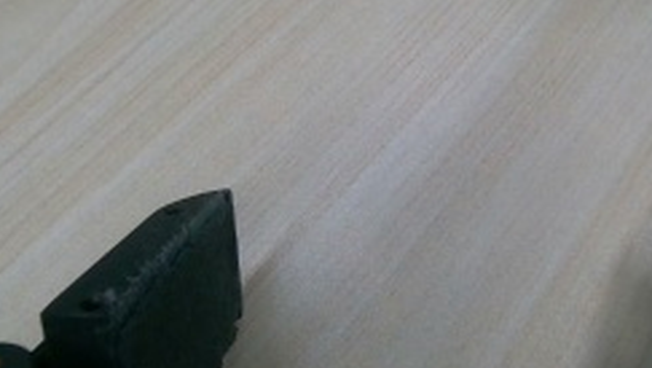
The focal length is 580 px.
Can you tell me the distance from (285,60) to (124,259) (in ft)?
0.234

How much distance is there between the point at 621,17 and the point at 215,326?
111mm

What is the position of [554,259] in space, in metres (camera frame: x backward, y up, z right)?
(-0.103, -0.014, 0.042)

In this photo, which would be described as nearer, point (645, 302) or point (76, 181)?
point (645, 302)

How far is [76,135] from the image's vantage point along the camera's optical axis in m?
0.130

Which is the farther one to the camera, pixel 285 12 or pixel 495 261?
pixel 285 12

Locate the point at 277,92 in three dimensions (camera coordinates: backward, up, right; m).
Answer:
(-0.129, 0.020, -0.010)

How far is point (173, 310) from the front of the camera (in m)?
0.074

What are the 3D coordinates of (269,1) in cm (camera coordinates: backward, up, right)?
(-14.3, 4.4, -1.3)

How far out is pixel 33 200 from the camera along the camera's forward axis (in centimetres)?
12.4

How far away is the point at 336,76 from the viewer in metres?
0.130

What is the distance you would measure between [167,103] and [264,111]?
0.069ft

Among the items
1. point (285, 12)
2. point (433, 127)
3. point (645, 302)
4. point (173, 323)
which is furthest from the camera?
point (285, 12)

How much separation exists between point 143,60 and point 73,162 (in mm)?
28

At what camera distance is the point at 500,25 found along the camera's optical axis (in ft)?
0.429

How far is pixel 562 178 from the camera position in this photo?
0.362ft

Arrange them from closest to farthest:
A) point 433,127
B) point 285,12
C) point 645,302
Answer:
point 645,302, point 433,127, point 285,12

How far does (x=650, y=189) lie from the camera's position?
0.350ft

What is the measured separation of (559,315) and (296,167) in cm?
5.8

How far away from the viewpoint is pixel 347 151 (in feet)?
0.394

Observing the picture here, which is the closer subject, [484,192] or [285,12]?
[484,192]

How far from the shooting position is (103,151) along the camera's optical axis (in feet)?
0.420
